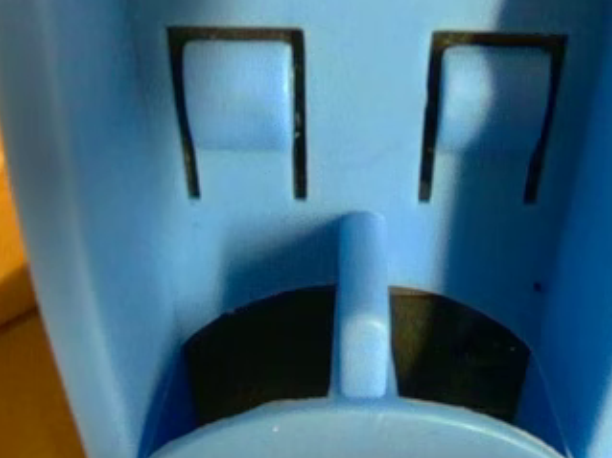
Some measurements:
Q: Could you estimate how far the spot at pixel (150, 349) is from the camera?
[a] 6.9cm [b] 10.7cm
A: a
Q: Could you estimate how far the spot at pixel (259, 282) is from the camera?
[a] 4.9cm [b] 11.9cm [c] 7.7cm [d] 3.2cm
A: c
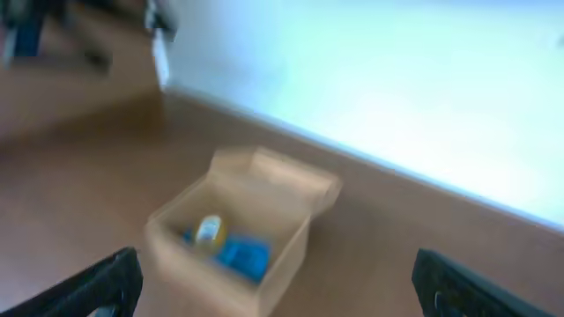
Q: Could you estimate how far the spot at pixel (154, 200) is from the camera?
[a] 5.3cm [b] 54.8cm [c] 11.6cm [d] 25.2cm
A: b
Q: Could you estimate how far the spot at pixel (83, 245) is from the camera?
[a] 46.3cm [b] 72.3cm
A: a
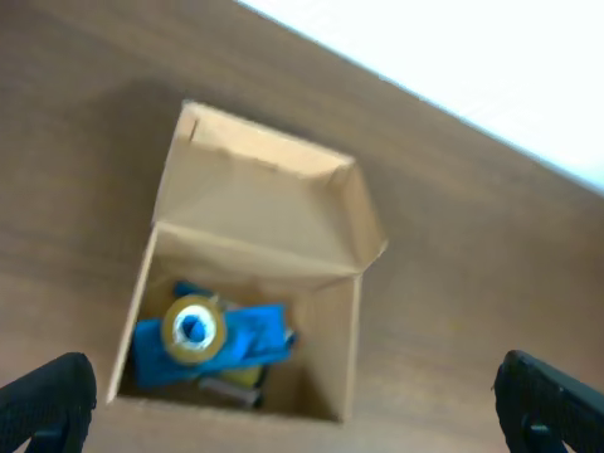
Q: Could you estimate how far the spot at pixel (473, 373) is from the camera?
[a] 81.4cm [b] 53.1cm [c] 191.5cm [d] 124.9cm
A: b
Q: Could you estimate how far the spot at pixel (429, 45) is from the camera?
[a] 84.0cm [b] 56.1cm [c] 125.8cm
A: b
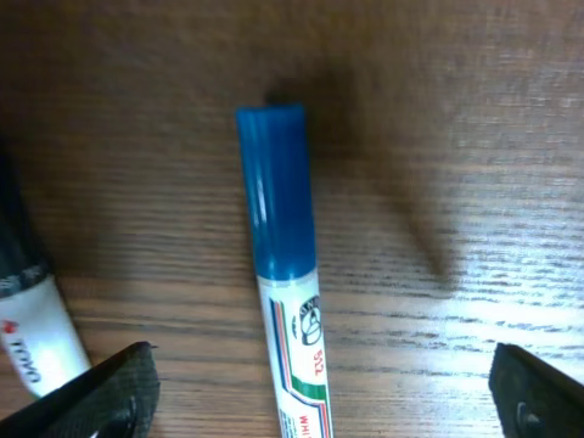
Q: Could you estimate how far the spot at pixel (200, 71) is from the camera?
[a] 9.2cm [b] 32.2cm [c] 17.2cm [d] 60.3cm
A: a
Q: Could you estimate how far the spot at pixel (475, 72) is from the camera?
[a] 5.5cm [b] 8.6cm [c] 13.6cm
A: b
